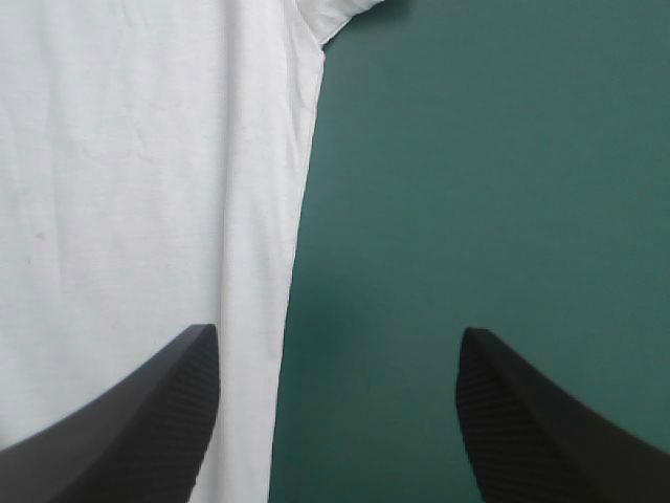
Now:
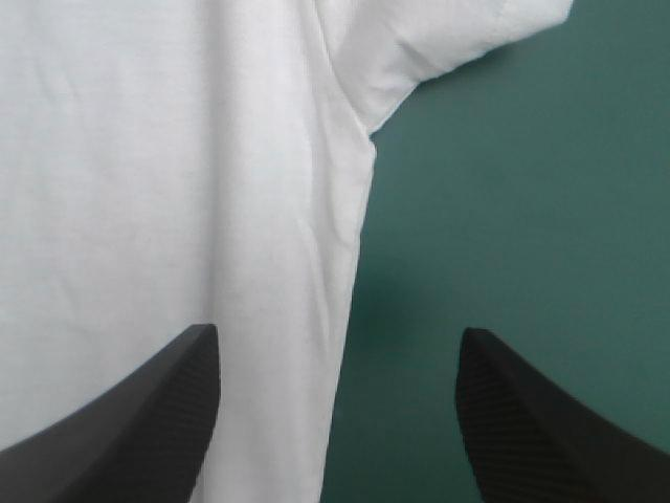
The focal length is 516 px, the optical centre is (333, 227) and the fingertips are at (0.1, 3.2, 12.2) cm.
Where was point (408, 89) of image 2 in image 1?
[343, 21]
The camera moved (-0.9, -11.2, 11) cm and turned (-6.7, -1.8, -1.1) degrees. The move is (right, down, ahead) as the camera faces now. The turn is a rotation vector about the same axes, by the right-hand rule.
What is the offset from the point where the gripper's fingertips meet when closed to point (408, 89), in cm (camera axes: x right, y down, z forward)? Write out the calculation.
In image 1: (343, 21)
Lens distortion: small
Without the rotation = (343, 21) rotated by (6.7, 1.8, 1.1) degrees = (365, -53)
Disparity in y = -53 - 89 = -142 px
Pixels from centre = -53 - 227 = -280 px
Depth = (focal length * move down - pixels from centre * move ahead) / disparity = (516 * (-11.2) - (-280) * 11) / (-142) = (-5779.2 - (-3080)) / (-142) = -2699.2 / (-142) = 19.0 cm
Right of the camera = (x - centre x) * depth / focal length = (408 - 333) * 19.0 / 516 = 2.8 cm
Down from the camera = (y - centre y) * depth / focal length = (89 - 227) * 19.0 / 516 = -5.1 cm
Offset = (right, down, depth) - fingertips = (2.8, -5.1, 19.0) - (0.1, 3.2, 12.2) = (2.7, -8.3, 6.8) cm
Between the fingers? no
